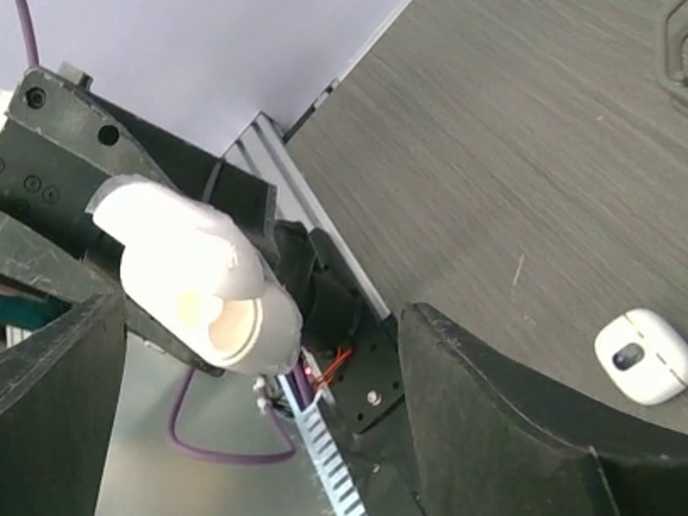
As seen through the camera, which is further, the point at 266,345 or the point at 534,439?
the point at 266,345

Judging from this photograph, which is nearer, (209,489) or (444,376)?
(444,376)

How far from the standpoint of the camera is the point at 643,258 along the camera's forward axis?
44.4cm

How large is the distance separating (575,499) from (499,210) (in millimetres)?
472

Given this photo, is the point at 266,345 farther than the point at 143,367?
No

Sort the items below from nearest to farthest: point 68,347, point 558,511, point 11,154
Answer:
point 558,511, point 68,347, point 11,154

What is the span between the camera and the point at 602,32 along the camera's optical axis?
521mm

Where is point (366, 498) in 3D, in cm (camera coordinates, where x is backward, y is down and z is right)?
(-50.6, 18.0, 1.6)

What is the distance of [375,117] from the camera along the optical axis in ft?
2.137

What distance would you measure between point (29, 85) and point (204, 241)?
0.375ft

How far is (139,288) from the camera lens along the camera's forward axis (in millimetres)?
179

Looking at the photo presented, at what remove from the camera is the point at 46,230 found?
23.7cm

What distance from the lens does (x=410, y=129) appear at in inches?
24.22

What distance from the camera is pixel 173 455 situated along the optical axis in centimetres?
67.0

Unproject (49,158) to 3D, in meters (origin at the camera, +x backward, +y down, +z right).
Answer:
(-0.235, -0.037, -0.109)

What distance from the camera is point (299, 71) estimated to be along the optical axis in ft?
2.514

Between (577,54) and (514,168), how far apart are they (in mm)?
100

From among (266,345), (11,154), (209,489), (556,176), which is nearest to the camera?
(266,345)

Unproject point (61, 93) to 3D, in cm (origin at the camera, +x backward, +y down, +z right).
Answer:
(-22.0, -5.7, -9.8)

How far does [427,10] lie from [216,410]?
44.6 centimetres

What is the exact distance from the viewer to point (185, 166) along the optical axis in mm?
240

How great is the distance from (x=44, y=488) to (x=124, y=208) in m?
0.093

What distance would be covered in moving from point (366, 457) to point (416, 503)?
5.4 cm
